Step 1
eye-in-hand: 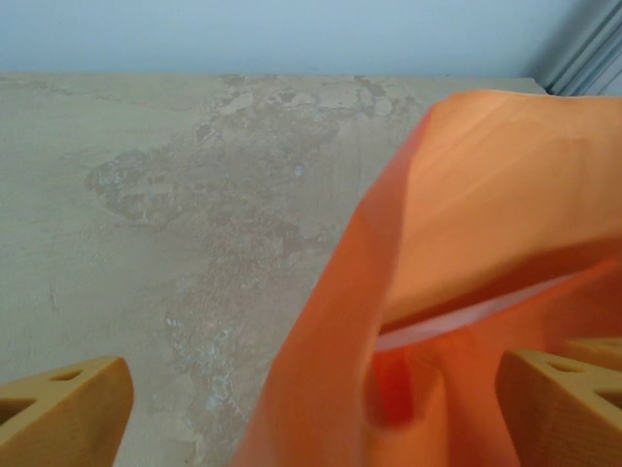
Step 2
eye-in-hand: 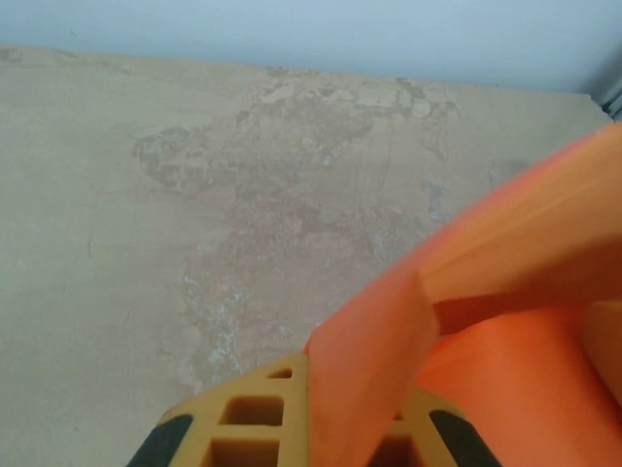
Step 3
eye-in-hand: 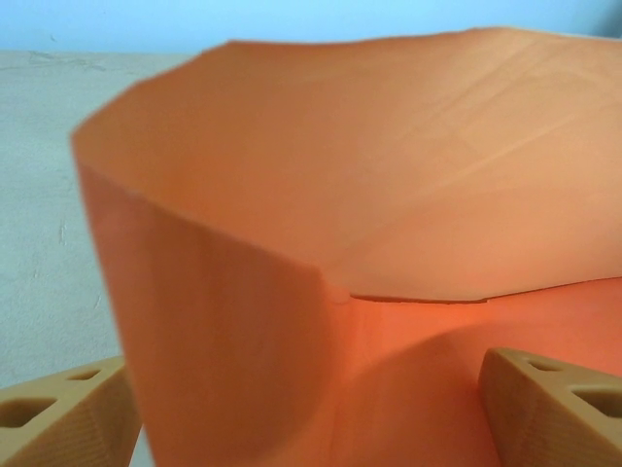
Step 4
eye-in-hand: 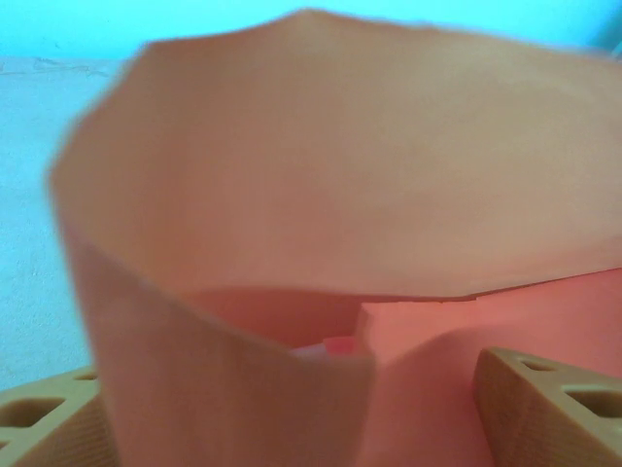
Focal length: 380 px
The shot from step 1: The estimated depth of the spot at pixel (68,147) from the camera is twelve inches.
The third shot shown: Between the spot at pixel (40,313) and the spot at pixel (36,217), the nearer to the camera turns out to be the spot at pixel (40,313).
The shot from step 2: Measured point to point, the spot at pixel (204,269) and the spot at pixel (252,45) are thirteen inches apart.
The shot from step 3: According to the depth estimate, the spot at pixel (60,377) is three inches from the camera.
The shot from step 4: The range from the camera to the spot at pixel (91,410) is three inches.
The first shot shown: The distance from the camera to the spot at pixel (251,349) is ten inches.
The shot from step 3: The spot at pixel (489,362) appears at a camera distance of four inches.
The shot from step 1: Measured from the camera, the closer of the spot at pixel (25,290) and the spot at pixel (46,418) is the spot at pixel (46,418).
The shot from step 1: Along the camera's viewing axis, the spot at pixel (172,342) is nine inches out.
